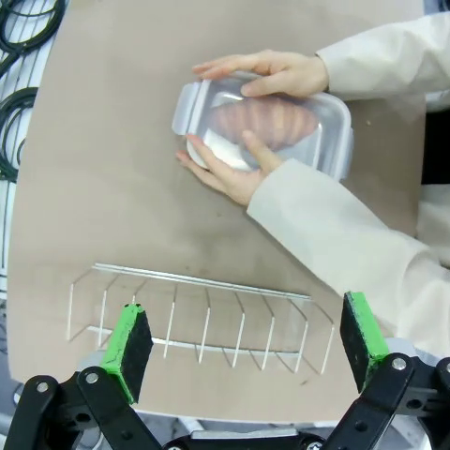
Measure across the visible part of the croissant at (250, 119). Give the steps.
True size ≈ 13.3 cm
Opposite edges: (211, 113), (313, 130)
Size in the image = √((313 − 211)² + (130 − 113)²) = 103 px
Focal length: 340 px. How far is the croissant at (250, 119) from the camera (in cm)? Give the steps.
Depth = focal length × true size ÷ size in the image = 340 × 13.3 ÷ 103 = 43.9 cm
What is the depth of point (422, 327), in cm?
32.0
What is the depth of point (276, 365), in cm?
47.0
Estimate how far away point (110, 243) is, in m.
0.429
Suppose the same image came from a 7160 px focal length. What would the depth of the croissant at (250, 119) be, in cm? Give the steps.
Depth = focal length × true size ÷ size in the image = 7160 × 13.3 ÷ 103 = 924.5 cm
